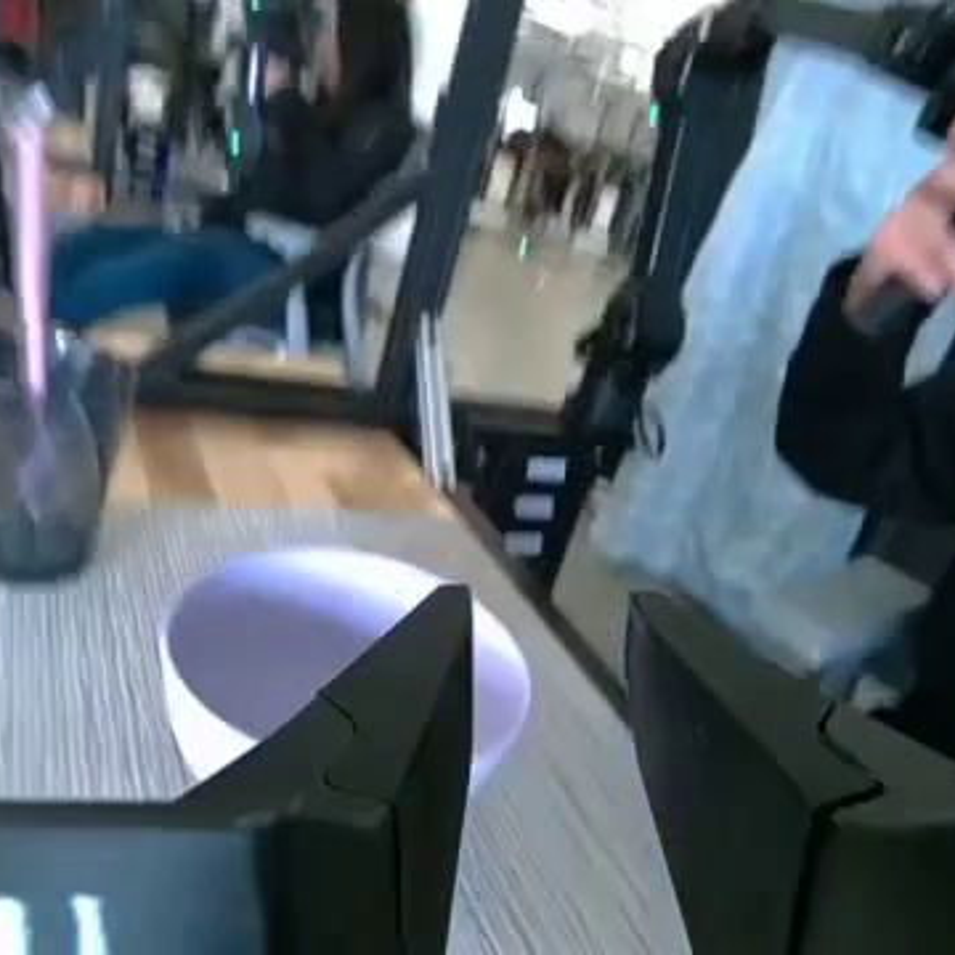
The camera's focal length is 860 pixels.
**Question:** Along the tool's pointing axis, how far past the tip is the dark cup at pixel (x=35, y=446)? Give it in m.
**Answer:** 0.321 m

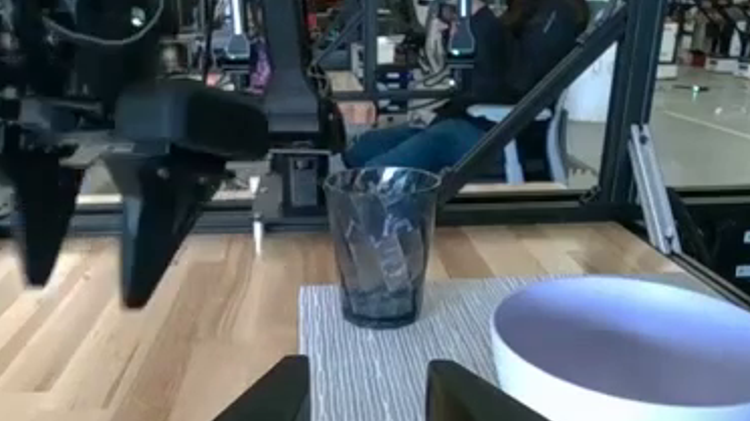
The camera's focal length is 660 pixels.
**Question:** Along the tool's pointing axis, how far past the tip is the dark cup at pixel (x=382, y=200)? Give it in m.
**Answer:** 0.398 m

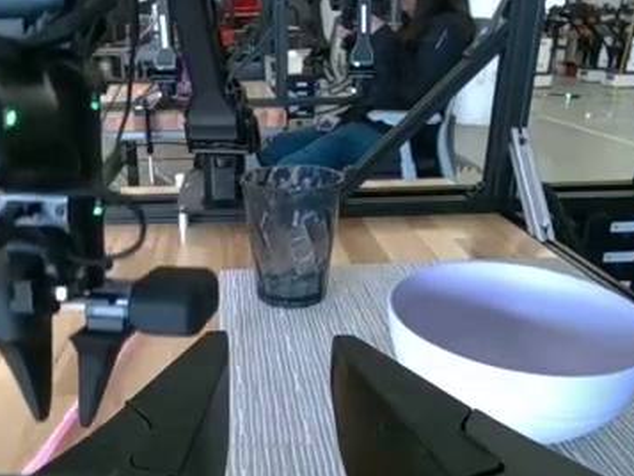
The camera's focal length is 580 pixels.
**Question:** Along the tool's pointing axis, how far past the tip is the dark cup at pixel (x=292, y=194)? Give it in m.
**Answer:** 0.397 m

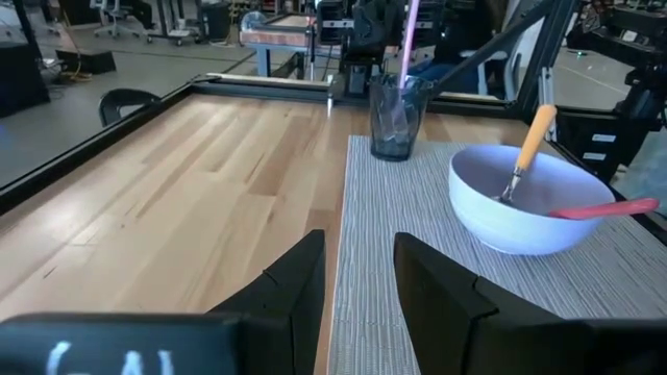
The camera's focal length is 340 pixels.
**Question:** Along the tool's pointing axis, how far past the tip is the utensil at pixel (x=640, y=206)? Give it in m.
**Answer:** 0.124 m

